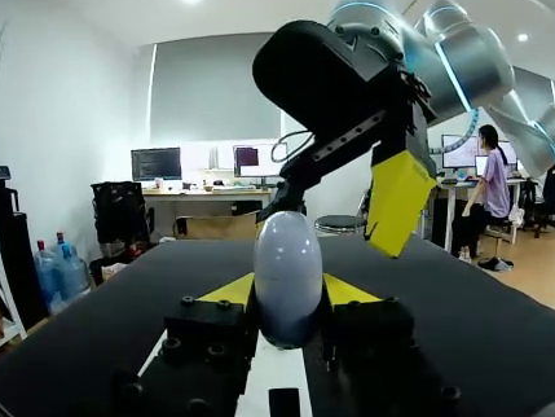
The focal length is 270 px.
Of the point at (69,99) and the point at (154,117), which one is farther from the camera?
Answer:
point at (154,117)
When you look at this photo, can you tell me which of the two, the point at (443,349) or the earbud case at (289,277), is positioned farther away from the camera that took it?
Answer:
point at (443,349)
depth from camera for the point at (82,218)
I need it in m. Digits only.
Answer:
2.09
How much distance separates the camera from the point at (122,146) (m)? Digits only.
Answer:
2.72
At what distance from the camera does the point at (485,175) appear (m)? Digits only.
Answer:
1.61
